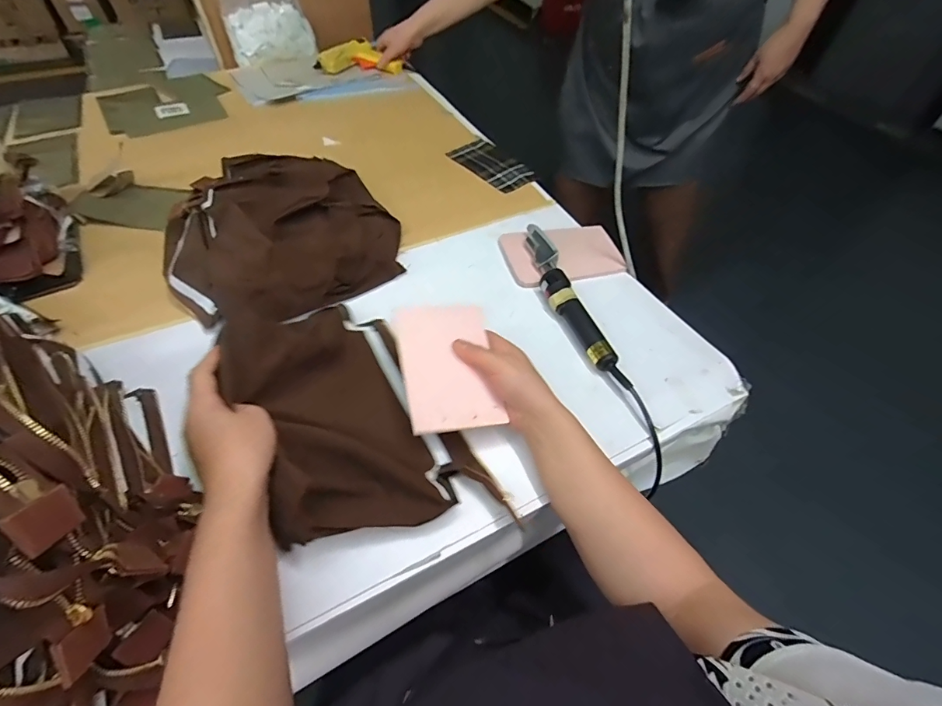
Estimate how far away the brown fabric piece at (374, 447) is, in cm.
45.7
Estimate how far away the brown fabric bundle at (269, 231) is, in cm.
63.5
